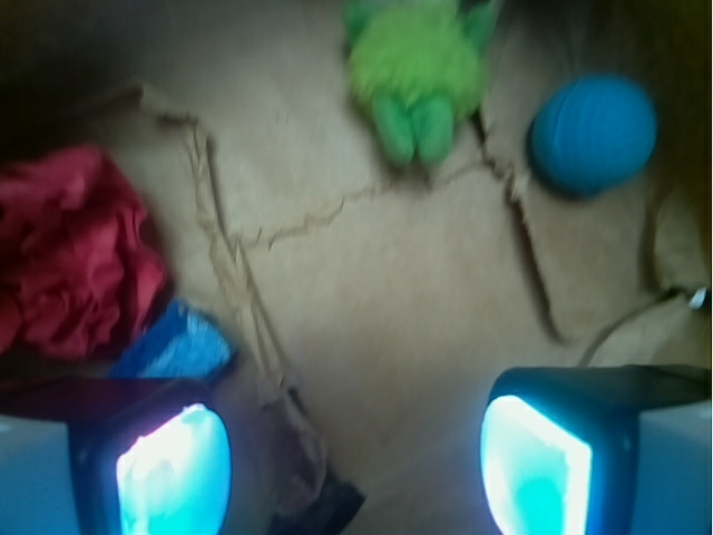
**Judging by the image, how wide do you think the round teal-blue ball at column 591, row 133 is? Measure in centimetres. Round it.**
around 5 centimetres

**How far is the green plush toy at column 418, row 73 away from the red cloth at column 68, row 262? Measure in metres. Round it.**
around 0.11 metres

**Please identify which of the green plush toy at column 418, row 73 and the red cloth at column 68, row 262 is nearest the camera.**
the red cloth

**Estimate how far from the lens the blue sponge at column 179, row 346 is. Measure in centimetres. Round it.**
around 9 centimetres

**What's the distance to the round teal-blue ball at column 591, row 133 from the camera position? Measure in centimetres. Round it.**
around 12 centimetres

